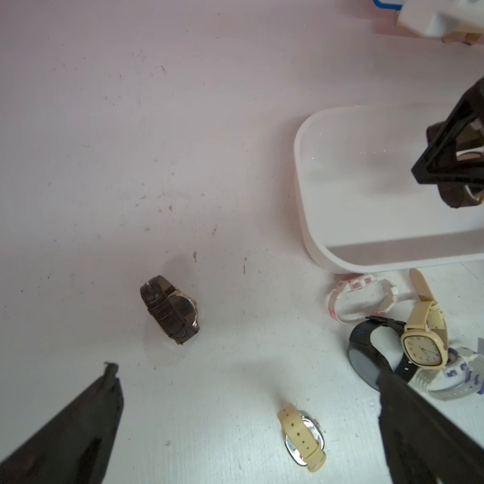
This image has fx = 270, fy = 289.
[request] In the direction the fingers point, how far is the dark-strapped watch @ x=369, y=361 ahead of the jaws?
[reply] 0.099 meters
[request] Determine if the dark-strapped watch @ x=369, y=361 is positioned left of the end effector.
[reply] nope
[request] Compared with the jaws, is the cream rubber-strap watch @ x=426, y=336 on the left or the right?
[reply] right
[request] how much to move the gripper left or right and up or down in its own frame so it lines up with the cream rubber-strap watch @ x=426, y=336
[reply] 0.159 meters right and 0.092 meters down
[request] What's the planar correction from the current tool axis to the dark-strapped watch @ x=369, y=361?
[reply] 0.106 meters right and 0.105 meters down
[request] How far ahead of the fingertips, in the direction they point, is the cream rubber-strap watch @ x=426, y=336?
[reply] 0.113 meters
